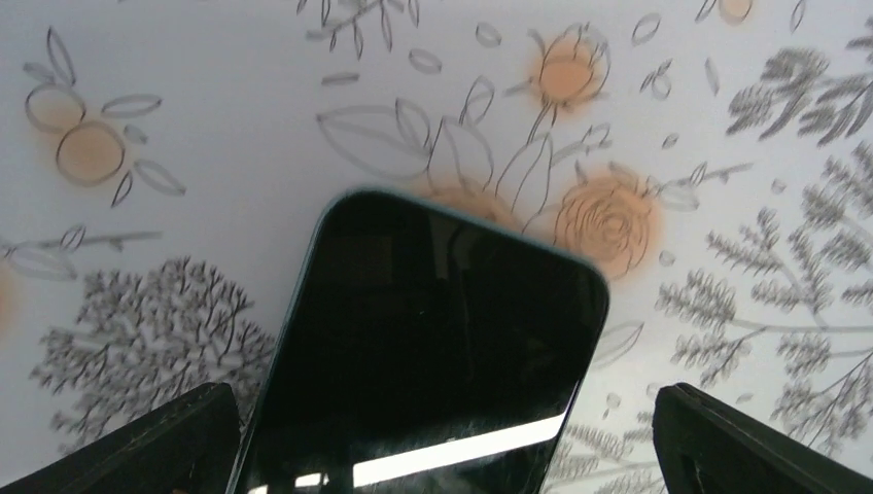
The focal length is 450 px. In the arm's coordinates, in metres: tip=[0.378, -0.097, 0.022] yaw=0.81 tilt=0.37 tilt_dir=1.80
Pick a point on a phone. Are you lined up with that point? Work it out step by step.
Phone: at (447, 314)
Spot straight below the gripper: (438, 388)
Offset right in the picture ≈ 0.002 m
Offset up in the picture ≈ 0.018 m
Picture right, in the arm's axes = (cos(yaw), sin(yaw)) = (cos(0.81), sin(0.81)) = (0.689, 0.724)
Picture up, in the arm's axes = (-sin(yaw), cos(yaw)) = (-0.724, 0.689)
Move = offset right * picture right + offset up * picture up = 0.002 * (0.689, 0.724) + 0.018 * (-0.724, 0.689) = (-0.012, 0.014) m
Goal = tip + move = (0.378, -0.097) + (-0.012, 0.014) = (0.366, -0.083) m
Distance to move = sqrt((-0.012)^2 + 0.014^2) = 0.018 m
Lined up (within 0.02 m)? 0.018 < 0.02, so yes
